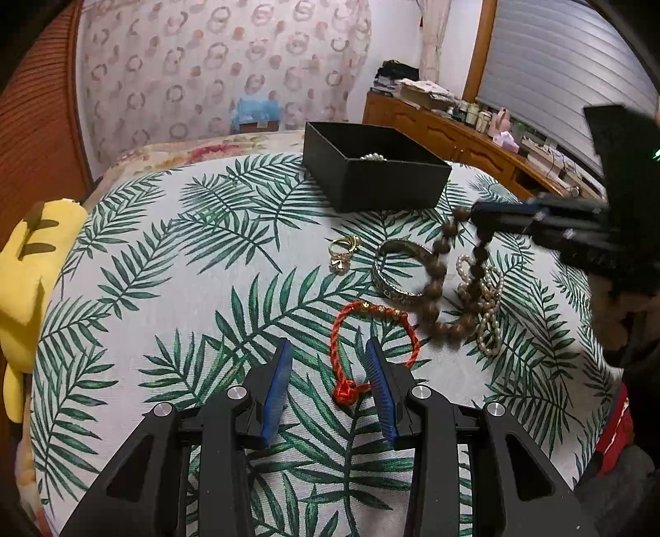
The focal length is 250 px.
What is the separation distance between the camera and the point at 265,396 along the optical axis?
0.260ft

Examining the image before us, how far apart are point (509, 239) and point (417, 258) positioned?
0.17 metres

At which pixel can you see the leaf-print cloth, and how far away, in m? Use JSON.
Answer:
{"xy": [173, 264], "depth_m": 0.169}

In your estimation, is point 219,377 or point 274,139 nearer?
point 219,377

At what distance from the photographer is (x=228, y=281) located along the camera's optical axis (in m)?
0.17

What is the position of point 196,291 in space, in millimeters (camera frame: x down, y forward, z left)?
(7, 157, 91)

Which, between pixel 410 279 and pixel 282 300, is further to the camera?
pixel 410 279

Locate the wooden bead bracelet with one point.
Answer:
[437,285]

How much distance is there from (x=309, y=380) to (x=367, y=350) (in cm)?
3.8

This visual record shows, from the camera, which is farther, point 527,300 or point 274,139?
point 274,139

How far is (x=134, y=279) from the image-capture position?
0.506ft

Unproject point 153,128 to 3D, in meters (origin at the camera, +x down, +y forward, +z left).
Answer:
(-1.168, 1.327, 1.354)

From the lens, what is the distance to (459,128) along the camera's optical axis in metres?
1.20

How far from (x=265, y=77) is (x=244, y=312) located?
210.1cm

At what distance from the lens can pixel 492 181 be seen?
401 mm

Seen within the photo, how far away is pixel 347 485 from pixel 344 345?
0.268 feet

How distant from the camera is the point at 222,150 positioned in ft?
3.27

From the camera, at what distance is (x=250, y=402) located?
0.07 metres

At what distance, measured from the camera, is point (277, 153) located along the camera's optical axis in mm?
308
